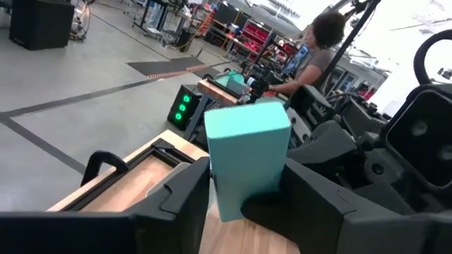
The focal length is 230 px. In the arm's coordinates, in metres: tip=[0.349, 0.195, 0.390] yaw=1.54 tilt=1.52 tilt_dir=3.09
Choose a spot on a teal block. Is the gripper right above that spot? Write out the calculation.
Teal block: at (246, 147)
Spot straight below the gripper: (227, 203)
Error right in the picture ≈ -0.012 m (measured parallel to the ground, though from here the point appears right of the landing spot)
Error up in the picture ≈ -0.016 m (measured parallel to the ground, though from here the point appears above the landing spot)
Picture right, in the arm's axes = (cos(yaw), sin(yaw)) = (cos(1.54), sin(1.54)) = (0.031, 1.000)
Picture up, in the arm's axes = (-sin(yaw), cos(yaw)) = (-1.000, 0.031)
Move = error right * picture right + error up * picture up = -0.012 * (0.031, 1.000) + (-0.016) * (-1.000, 0.031) = (0.016, -0.012) m
Goal = tip + move = (0.349, 0.195) + (0.016, -0.012) = (0.365, 0.183) m
Distance to move = sqrt(0.016^2 + (-0.012)^2) = 0.02000 m
Lined up (within 0.02 m)? 0.02000 >= 0.02, so no
